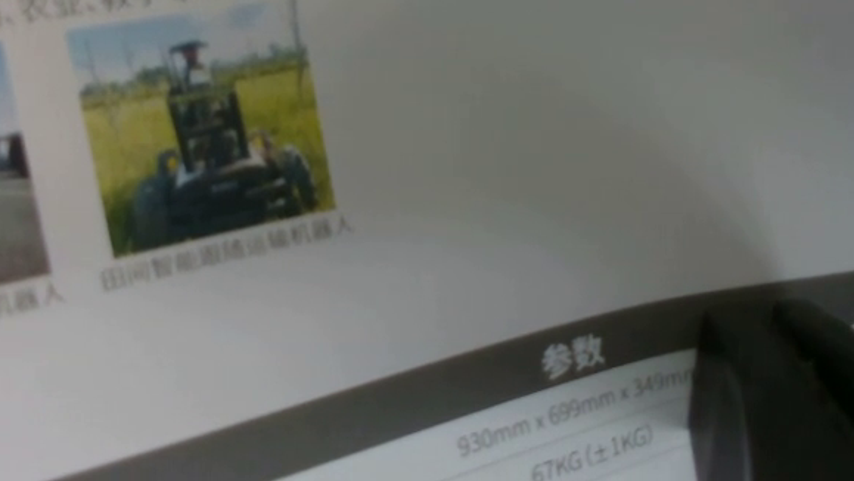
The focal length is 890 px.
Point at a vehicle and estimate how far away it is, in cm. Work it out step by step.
Position in the image: (227, 180)
Edge pixels: (184, 42), (226, 231)
Apparent size = √((226 − 184)² + (231 − 42)²) = 194 px
Physical size ≈ 2.5 cm
Depth = focal length × physical size ÷ apparent size = 890 × 2.5 ÷ 194 = 11.5 cm
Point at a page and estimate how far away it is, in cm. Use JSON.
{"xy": [385, 104], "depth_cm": 12.1}
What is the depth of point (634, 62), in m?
0.127
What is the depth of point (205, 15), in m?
0.115
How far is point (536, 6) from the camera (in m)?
0.123
